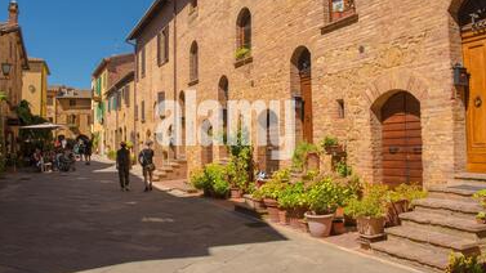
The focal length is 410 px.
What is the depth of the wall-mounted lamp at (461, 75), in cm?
628.5
